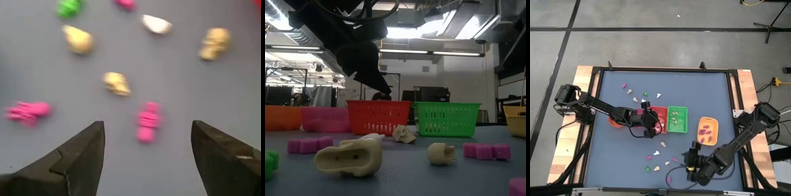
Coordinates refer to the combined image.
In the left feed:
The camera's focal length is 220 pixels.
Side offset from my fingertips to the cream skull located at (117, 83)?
22 mm left
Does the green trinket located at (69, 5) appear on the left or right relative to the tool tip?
Left
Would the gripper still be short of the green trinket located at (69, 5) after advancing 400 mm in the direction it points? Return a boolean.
False
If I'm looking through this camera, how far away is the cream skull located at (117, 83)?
About 198 mm
